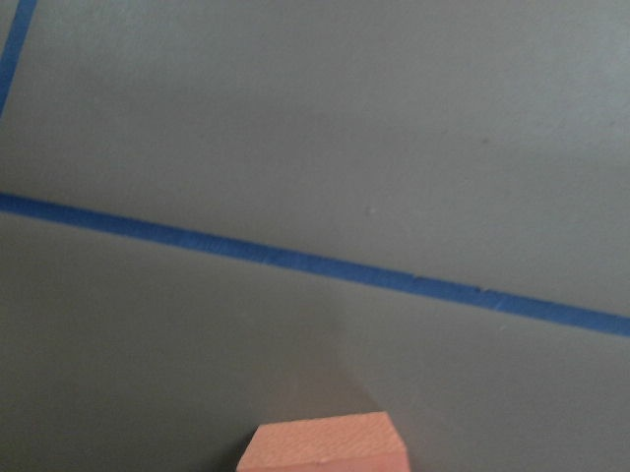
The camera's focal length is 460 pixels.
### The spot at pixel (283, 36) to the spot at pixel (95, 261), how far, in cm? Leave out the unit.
14.2

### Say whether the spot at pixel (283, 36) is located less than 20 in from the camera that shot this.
yep

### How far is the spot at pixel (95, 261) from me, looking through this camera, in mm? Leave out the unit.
218

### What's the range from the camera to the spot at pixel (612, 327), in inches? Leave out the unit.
8.2

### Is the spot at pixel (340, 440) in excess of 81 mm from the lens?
yep

